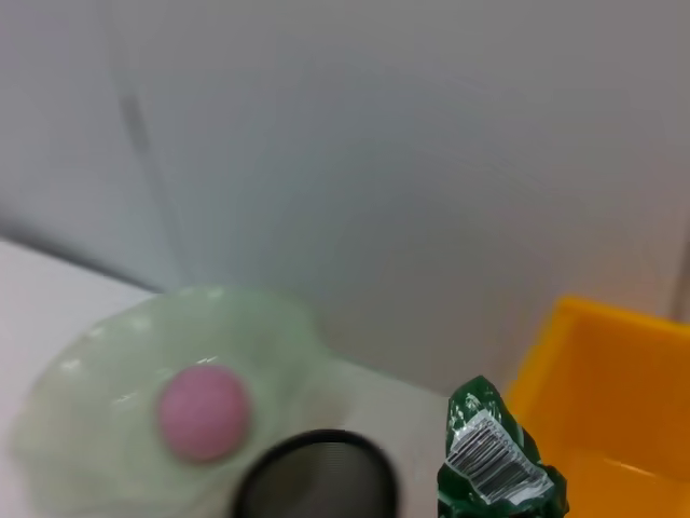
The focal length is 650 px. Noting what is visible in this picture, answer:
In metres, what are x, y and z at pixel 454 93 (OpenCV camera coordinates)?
(0.053, -0.086, 0.338)

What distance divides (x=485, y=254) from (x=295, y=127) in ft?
0.472

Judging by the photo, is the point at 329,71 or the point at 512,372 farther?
the point at 512,372

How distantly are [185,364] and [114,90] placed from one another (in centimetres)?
22.5

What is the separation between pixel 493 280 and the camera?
400 millimetres

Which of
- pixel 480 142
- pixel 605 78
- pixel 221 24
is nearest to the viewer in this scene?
pixel 605 78

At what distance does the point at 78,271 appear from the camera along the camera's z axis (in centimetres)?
70.3

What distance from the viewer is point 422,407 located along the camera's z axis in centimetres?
48.6

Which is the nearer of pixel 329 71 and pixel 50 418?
pixel 329 71

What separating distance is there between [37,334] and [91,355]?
149 millimetres

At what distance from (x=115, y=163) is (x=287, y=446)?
0.342 metres

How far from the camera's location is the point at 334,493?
0.367 metres

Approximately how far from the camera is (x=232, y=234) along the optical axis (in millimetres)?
527

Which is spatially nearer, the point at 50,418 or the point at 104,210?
the point at 50,418

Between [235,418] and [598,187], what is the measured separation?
0.900 ft

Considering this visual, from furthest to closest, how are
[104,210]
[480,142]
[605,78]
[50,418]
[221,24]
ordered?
[104,210], [50,418], [221,24], [480,142], [605,78]

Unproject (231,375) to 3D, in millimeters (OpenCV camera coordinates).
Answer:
(-85, 81, 461)

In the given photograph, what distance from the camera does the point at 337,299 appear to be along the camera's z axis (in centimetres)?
49.5

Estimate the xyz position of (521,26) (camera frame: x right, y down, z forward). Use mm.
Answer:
(77, -106, 299)

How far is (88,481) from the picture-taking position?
1.475 feet

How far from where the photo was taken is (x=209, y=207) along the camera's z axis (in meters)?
0.524

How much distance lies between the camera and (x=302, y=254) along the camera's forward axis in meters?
0.488

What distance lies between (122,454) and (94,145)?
0.882 ft
